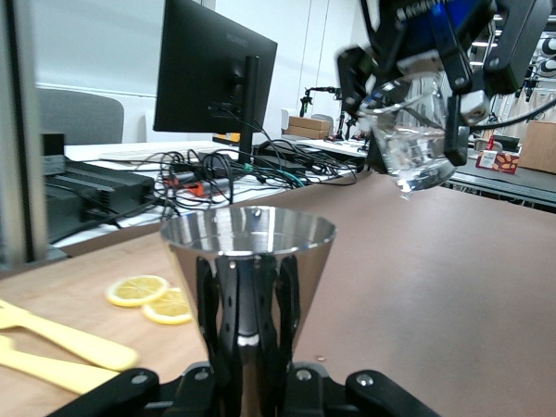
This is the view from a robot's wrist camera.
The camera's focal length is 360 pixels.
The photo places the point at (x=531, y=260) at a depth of 0.66 m.
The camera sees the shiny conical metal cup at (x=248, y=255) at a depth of 0.08 m.
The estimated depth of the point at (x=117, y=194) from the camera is 0.59 m.
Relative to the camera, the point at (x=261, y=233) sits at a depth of 0.11 m.
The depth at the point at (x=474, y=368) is 0.34 m.
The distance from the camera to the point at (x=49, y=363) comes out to 0.26 m.
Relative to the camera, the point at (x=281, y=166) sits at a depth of 1.13 m.
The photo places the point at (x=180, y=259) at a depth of 0.08 m.
